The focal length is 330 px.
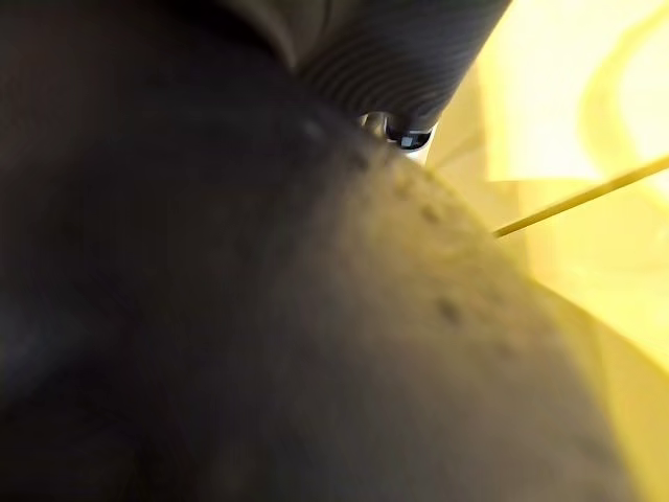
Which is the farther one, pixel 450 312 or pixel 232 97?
pixel 450 312

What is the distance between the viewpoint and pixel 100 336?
38 millimetres

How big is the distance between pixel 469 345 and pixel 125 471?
0.079 m

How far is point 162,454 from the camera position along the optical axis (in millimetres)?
36

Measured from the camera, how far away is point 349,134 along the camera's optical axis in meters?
0.072

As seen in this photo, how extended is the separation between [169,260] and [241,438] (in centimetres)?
2.4

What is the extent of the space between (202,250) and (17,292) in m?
0.020

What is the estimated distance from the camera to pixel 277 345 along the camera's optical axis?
4.6cm

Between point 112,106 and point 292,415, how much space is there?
0.145 feet

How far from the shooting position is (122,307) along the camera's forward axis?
40mm

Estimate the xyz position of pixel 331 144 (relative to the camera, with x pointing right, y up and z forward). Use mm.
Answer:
(3, 24, 66)

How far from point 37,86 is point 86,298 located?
2.4 centimetres

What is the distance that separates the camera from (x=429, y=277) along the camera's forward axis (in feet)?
0.263

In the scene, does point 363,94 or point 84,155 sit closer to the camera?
point 84,155

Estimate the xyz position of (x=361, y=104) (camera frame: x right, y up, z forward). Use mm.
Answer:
(8, 31, 64)

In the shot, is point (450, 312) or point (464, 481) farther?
point (450, 312)

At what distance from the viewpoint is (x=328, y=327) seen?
52mm

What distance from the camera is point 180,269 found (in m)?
0.044

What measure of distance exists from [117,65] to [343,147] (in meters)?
0.042

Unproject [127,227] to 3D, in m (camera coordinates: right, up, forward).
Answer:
(-0.024, 0.005, 0.041)

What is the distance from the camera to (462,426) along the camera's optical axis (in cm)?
6.2
